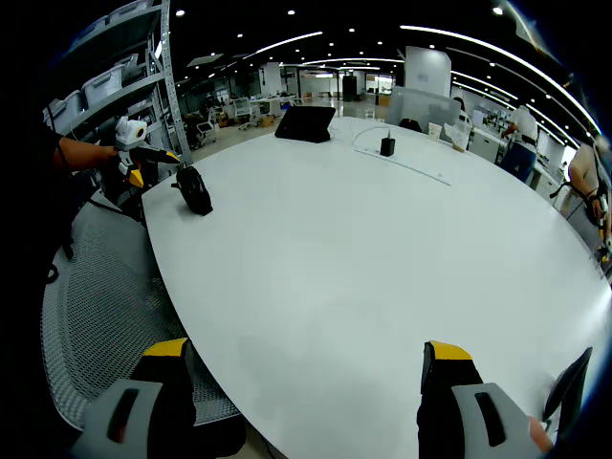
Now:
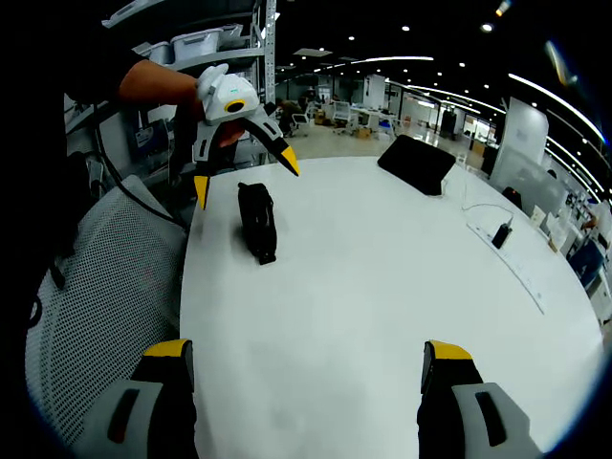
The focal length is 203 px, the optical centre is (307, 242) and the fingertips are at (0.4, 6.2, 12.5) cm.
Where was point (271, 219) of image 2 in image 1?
[202, 185]
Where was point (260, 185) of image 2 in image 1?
[189, 167]
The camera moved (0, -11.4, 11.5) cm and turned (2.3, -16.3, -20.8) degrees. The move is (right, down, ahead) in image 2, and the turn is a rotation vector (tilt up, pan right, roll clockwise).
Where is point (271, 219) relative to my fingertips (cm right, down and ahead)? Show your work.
In image 1: (202, 185)
Lens distortion: too large to triangulate
Estimated depth: about 27.1 cm
Right of the camera: about -5.0 cm
Down from the camera: about -3.2 cm
Offset = (right, down, depth) - fingertips = (-5.0, -3.2, 27.1) - (0.4, 6.2, 12.5) = (-5.4, -9.4, 14.6) cm
Between the fingers? no
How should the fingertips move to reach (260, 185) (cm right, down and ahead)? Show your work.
In image 1: (189, 167)
Lens distortion: too large to triangulate
Estimated depth: about 28.2 cm
Right of the camera: about -6.9 cm
Down from the camera: about -8.5 cm
Offset = (right, down, depth) - fingertips = (-6.9, -8.5, 28.2) - (0.4, 6.2, 12.5) = (-7.3, -14.7, 15.7) cm
Between the fingers? no
